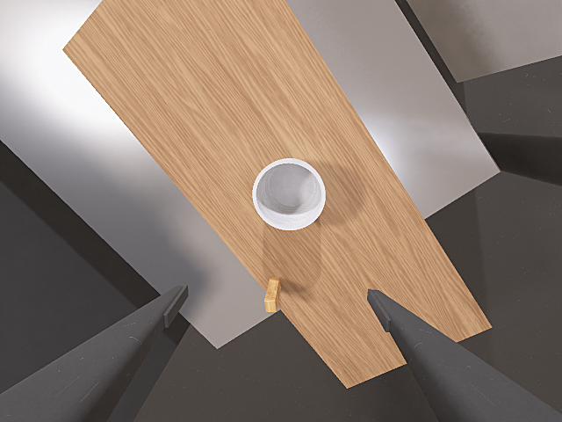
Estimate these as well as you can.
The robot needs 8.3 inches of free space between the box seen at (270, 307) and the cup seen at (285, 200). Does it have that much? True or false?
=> false
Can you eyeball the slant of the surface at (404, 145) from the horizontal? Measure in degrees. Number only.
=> 0
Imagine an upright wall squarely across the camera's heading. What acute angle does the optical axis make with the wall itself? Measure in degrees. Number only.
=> 19
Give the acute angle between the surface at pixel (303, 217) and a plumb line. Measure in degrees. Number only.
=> 6
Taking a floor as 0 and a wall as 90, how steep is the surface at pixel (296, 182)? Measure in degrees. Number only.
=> 0
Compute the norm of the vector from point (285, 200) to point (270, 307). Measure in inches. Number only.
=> 5.8
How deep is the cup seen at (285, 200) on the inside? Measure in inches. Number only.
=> 2.3
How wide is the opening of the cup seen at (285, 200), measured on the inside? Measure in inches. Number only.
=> 3.0
